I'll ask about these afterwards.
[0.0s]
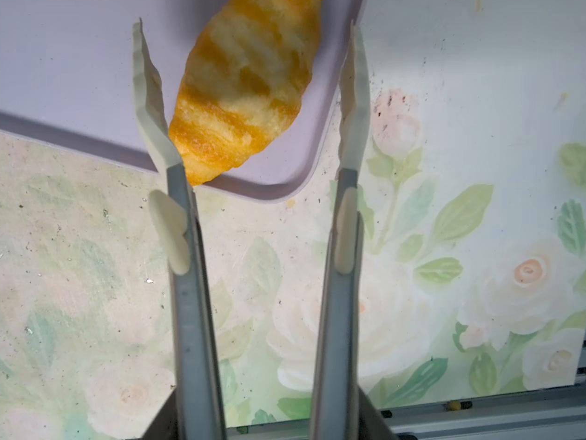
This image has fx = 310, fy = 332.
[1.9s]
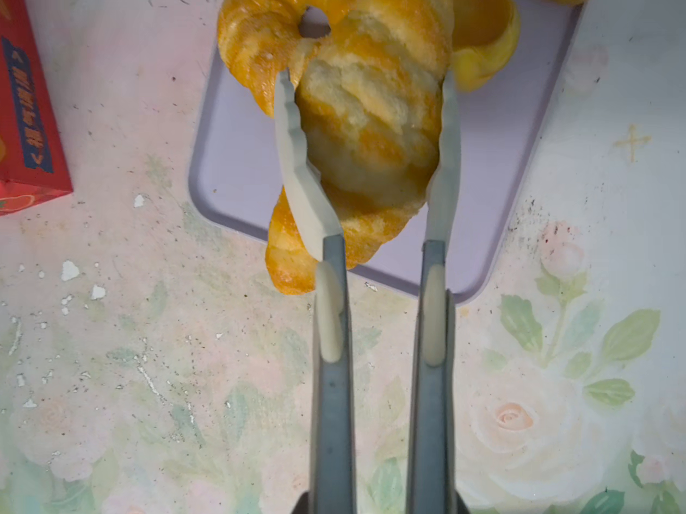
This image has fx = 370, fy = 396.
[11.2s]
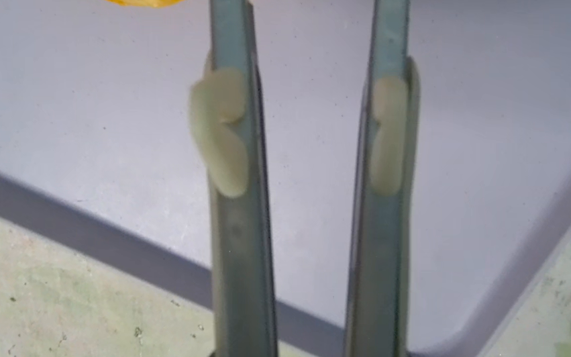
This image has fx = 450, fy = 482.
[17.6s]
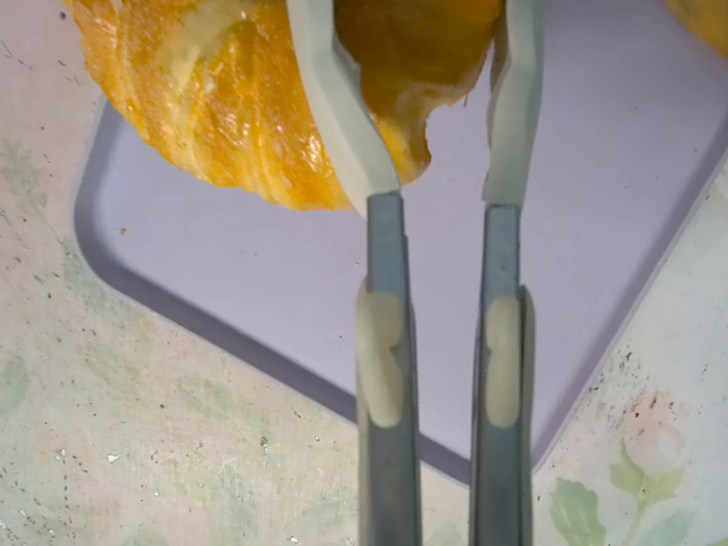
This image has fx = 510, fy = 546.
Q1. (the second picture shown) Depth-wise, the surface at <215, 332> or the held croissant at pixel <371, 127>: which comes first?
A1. It's the held croissant at pixel <371, 127>.

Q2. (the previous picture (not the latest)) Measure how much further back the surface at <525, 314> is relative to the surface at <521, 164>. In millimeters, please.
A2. 33 millimetres, approximately.

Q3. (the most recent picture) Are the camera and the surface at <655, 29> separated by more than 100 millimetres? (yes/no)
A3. Yes.

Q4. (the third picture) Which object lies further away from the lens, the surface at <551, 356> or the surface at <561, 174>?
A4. My answer is the surface at <551, 356>.

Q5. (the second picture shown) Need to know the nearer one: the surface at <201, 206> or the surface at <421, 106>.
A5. Looks like the surface at <421, 106>.

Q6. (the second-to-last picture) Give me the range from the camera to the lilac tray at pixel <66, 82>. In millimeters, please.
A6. Looks like 177 millimetres.

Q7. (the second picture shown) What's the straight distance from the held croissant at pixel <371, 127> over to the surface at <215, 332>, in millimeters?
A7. Estimated: 271 millimetres.

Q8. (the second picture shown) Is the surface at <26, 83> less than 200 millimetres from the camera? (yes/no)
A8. No.

